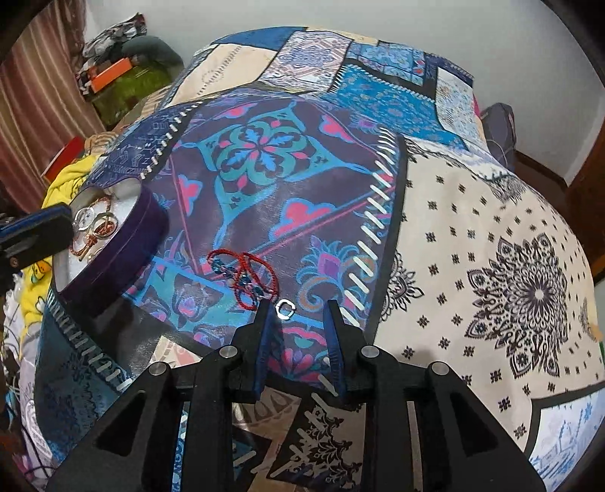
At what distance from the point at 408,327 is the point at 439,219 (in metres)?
0.073

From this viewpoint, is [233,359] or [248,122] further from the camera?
[248,122]

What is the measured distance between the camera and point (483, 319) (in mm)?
99

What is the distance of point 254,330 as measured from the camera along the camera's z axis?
0.306 feet

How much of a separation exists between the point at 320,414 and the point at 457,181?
7.06 inches

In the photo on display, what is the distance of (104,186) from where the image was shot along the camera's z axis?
7.24 inches

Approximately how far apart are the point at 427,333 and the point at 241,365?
0.330 feet

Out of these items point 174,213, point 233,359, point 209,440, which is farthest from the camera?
point 174,213

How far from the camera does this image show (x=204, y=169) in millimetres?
166

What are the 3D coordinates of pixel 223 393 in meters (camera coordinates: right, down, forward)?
(-0.022, 0.044, 0.060)

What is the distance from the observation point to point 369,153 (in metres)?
0.153

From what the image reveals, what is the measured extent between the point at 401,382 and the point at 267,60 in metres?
0.627

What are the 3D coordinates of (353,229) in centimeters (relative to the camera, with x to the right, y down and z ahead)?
(3.5, -1.2, 13.8)

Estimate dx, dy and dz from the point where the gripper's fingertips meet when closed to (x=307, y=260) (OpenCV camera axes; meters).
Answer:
(0.007, -0.031, 0.006)

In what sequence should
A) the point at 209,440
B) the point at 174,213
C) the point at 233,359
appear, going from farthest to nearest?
the point at 174,213, the point at 233,359, the point at 209,440

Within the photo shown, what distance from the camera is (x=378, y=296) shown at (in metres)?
0.125

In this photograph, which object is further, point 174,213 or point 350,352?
point 174,213

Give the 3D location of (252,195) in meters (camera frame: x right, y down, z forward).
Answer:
(-0.028, -0.036, 0.150)

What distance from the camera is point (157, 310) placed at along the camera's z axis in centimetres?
12.3

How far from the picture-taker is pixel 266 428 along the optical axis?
0.292 ft

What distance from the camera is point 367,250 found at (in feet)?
0.438

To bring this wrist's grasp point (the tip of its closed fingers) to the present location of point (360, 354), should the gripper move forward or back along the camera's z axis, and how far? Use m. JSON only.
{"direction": "back", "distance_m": 0.053}

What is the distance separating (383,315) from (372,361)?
0.053 m

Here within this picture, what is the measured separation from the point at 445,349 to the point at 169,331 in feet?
0.521

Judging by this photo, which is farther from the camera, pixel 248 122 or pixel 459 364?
pixel 248 122

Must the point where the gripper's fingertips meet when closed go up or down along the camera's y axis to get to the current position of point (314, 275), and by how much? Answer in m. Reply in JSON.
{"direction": "up", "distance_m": 0.022}

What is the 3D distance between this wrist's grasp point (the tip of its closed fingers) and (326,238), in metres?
0.048
